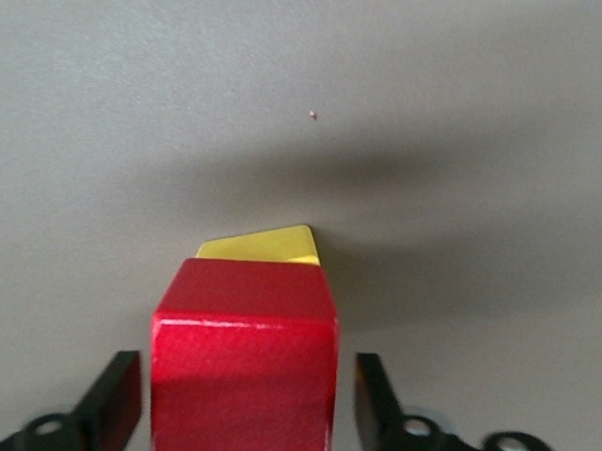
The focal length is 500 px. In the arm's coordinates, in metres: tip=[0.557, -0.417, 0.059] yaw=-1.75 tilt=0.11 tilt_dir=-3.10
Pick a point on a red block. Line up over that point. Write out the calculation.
Red block: at (243, 386)
Spot straight below the gripper: (247, 374)
Offset right in the image: about 0.000 m
Offset up in the image: about 0.015 m (measured parallel to the ground, though from here the point appears below the landing spot)
Image right, in the arm's axes = (cos(yaw), sin(yaw)) = (cos(-1.75), sin(-1.75)) = (-0.178, -0.984)
Image up, in the arm's axes = (-sin(yaw), cos(yaw)) = (0.984, -0.178)
Move = offset right * image right + offset up * image up = 0.000 * (-0.178, -0.984) + 0.015 * (0.984, -0.178) = (0.015, -0.003) m
Goal = tip + move = (0.557, -0.417) + (0.015, -0.003) = (0.572, -0.420) m
Distance to move = sqrt(0.015^2 + (-0.003)^2) = 0.015 m
Lined up to begin with (within 0.02 m)? 0.015 < 0.02, so yes
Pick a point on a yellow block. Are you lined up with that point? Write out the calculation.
Yellow block: at (260, 245)
Spot straight below the gripper: (247, 374)
Offset right in the image: about 0.004 m
Offset up in the image: about 0.027 m
Image right, in the arm's axes = (cos(yaw), sin(yaw)) = (cos(-1.75), sin(-1.75)) = (-0.178, -0.984)
Image up, in the arm's axes = (-sin(yaw), cos(yaw)) = (0.984, -0.178)
Move = offset right * image right + offset up * image up = 0.004 * (-0.178, -0.984) + 0.027 * (0.984, -0.178) = (0.026, -0.009) m
Goal = tip + move = (0.557, -0.417) + (0.026, -0.009) = (0.583, -0.426) m
Distance to move = sqrt(0.026^2 + (-0.009)^2) = 0.028 m
Lined up (within 0.02 m)? 0.028 >= 0.02, so no
